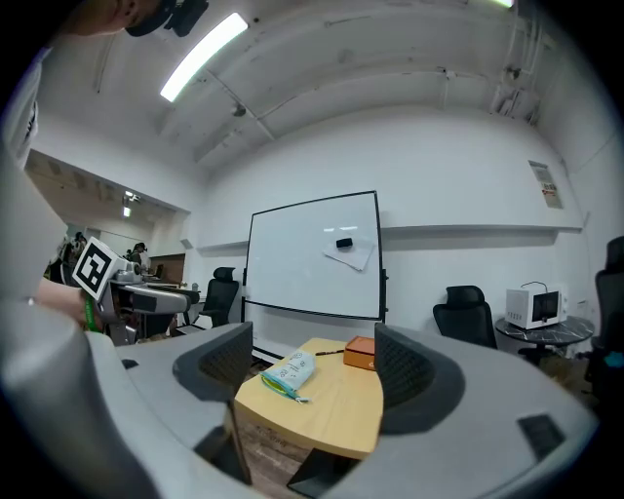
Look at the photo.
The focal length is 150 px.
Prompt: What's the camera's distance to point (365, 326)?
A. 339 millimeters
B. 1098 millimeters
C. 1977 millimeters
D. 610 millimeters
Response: B. 1098 millimeters

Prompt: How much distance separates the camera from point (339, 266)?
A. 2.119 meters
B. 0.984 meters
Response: B. 0.984 meters

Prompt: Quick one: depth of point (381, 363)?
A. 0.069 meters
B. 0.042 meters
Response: A. 0.069 meters

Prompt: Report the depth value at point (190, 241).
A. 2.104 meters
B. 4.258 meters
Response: A. 2.104 meters

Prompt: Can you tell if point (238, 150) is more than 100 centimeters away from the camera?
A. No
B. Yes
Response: B. Yes

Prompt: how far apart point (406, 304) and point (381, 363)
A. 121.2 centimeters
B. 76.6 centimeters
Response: A. 121.2 centimeters

